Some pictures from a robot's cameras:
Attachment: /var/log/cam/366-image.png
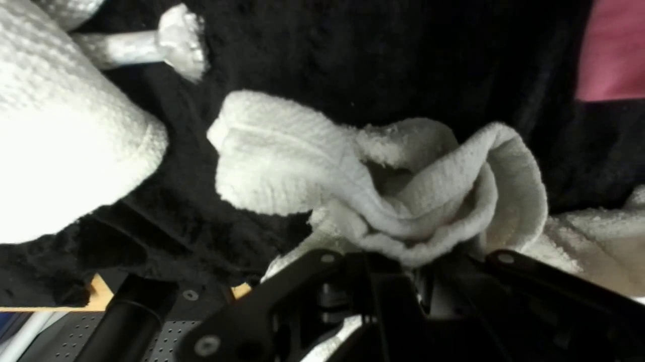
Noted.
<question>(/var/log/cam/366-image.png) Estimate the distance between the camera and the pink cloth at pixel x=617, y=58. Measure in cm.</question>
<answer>About 9.6 centimeters from the camera.</answer>
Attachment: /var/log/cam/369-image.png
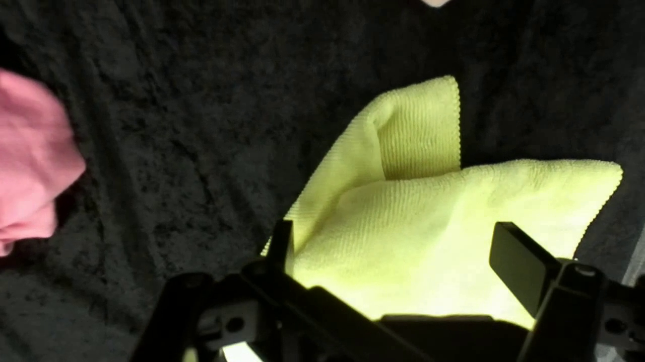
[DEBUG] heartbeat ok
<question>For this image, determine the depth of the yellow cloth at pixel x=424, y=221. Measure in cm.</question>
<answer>The camera is 17.5 centimeters from the yellow cloth at pixel x=424, y=221.</answer>
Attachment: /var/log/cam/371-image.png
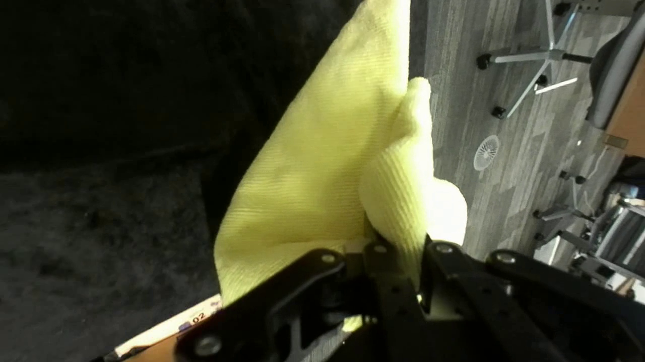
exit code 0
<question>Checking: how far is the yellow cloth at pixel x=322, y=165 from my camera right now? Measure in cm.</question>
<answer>Approximately 15.8 centimeters.</answer>
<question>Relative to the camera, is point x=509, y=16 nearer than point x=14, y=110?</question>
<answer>no</answer>
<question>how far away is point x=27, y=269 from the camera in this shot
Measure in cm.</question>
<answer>Close to 19.7 centimeters.</answer>
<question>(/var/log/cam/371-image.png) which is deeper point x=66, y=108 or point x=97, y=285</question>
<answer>Point x=97, y=285 is more distant.</answer>
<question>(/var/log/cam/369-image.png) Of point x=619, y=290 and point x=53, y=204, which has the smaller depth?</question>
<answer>Point x=619, y=290.</answer>
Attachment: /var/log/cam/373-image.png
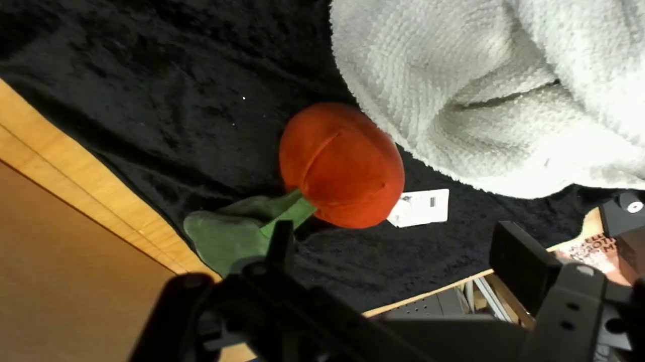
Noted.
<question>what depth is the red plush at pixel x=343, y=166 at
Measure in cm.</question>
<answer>Looks like 20.6 centimeters.</answer>
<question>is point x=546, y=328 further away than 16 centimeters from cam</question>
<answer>no</answer>
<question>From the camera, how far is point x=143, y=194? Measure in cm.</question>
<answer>That's 28.7 centimeters.</answer>
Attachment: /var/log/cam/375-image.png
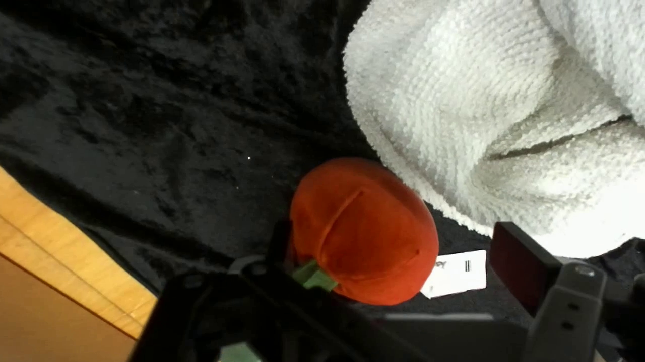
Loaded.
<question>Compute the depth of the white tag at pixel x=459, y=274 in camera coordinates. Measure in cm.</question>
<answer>The depth is 25.8 centimeters.</answer>
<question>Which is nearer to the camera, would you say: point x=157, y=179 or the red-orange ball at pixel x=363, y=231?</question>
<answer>The red-orange ball at pixel x=363, y=231 is the nearer one.</answer>
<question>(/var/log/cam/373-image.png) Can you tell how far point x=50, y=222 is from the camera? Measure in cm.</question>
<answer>Around 27.7 centimeters.</answer>
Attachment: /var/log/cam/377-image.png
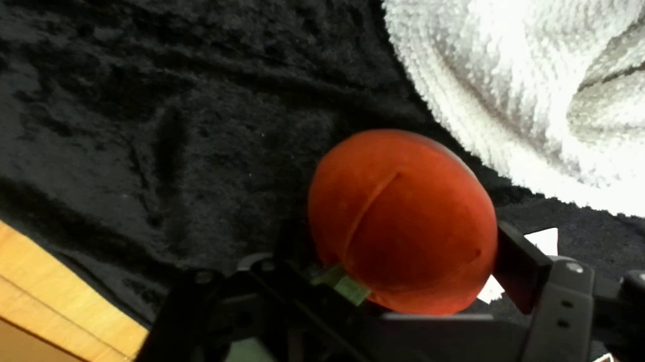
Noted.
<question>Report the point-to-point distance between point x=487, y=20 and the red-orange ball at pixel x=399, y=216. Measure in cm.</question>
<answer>It comes to 6.9 centimeters.</answer>
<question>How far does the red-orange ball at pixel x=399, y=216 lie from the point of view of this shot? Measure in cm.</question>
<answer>The camera is 13.1 centimeters from the red-orange ball at pixel x=399, y=216.</answer>
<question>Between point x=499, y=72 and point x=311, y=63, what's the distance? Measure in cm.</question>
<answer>Roughly 7.9 centimeters in a straight line.</answer>
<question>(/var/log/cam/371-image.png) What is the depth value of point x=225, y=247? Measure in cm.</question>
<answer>15.9 centimeters from the camera.</answer>
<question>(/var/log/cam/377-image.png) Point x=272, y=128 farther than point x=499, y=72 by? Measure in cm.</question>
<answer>by 5.5 centimeters</answer>
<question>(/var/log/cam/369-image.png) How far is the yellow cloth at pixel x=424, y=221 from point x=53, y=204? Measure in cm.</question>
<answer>Estimated: 18.6 centimeters.</answer>
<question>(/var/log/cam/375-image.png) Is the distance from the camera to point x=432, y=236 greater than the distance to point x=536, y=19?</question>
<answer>yes</answer>
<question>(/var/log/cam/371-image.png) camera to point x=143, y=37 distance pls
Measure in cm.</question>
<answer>Its depth is about 18.1 centimeters.</answer>
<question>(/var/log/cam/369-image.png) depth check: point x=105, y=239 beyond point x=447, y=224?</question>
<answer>yes</answer>
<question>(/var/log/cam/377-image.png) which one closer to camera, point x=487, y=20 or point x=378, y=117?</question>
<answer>Point x=487, y=20, by the look of it.</answer>
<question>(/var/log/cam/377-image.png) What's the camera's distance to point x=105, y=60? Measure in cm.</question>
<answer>Roughly 15.7 centimeters.</answer>
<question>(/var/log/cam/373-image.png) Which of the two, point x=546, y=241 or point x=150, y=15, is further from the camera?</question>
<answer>Looks like point x=546, y=241.</answer>
